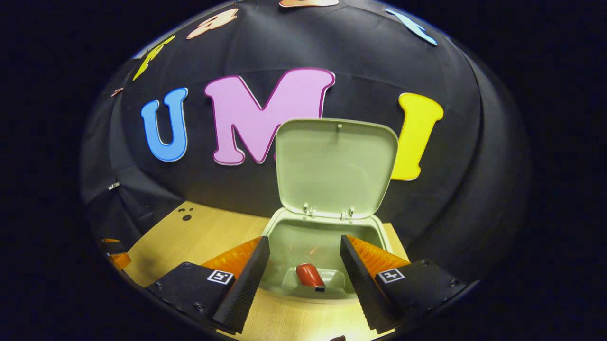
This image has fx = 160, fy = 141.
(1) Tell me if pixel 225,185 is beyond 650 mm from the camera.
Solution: no
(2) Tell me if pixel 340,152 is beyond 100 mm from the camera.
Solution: yes
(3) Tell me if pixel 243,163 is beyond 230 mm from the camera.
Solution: yes
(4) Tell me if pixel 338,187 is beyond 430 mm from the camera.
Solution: no
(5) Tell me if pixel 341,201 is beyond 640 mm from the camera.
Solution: no
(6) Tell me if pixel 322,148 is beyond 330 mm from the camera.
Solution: no
